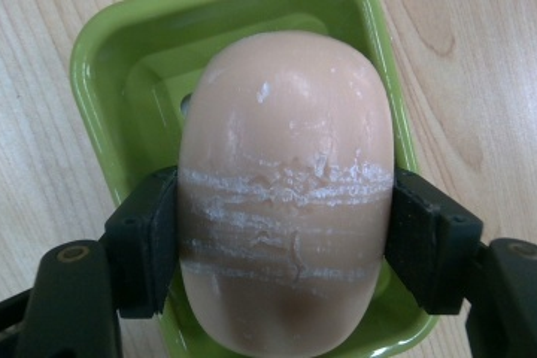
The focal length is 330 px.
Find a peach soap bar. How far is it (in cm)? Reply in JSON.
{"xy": [288, 149], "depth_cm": 7.2}
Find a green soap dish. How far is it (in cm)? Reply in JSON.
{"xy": [105, 82], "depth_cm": 9.4}
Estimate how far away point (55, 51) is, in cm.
12.1
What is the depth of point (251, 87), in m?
0.073
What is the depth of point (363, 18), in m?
0.099
